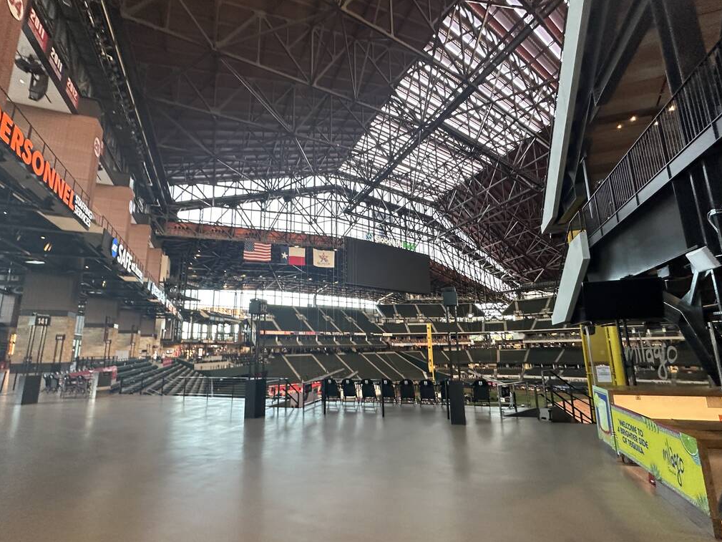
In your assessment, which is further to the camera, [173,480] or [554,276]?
[554,276]

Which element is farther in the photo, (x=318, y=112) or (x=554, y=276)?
(x=554, y=276)

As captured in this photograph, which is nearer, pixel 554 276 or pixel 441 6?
pixel 441 6

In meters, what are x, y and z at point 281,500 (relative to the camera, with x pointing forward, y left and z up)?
(3.60, 0.86, -2.48)

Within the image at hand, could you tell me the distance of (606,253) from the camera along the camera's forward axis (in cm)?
825

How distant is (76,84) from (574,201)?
2020 centimetres

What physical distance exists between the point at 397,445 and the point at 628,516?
11.3 feet

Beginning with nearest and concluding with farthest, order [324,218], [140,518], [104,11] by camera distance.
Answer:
[140,518], [104,11], [324,218]

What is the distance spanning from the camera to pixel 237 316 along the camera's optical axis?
52.0 metres

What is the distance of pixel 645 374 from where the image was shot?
34.8 ft

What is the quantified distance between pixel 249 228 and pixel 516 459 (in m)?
27.3

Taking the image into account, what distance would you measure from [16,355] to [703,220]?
80.8ft

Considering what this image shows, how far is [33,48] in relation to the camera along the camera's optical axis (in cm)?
1165

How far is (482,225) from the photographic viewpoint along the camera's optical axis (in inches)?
1274

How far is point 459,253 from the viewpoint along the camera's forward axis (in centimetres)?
3991

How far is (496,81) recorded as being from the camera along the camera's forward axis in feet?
60.6

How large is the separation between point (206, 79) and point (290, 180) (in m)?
12.2

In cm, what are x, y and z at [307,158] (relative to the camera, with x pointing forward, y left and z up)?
(2451, 381, 792)

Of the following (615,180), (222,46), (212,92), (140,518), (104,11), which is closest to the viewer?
(140,518)

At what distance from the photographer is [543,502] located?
3597 mm

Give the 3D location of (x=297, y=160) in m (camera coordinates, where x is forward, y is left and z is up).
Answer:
(27.42, 5.06, 8.69)

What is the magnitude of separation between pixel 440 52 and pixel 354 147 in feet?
27.3

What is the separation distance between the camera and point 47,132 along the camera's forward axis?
14.8 meters
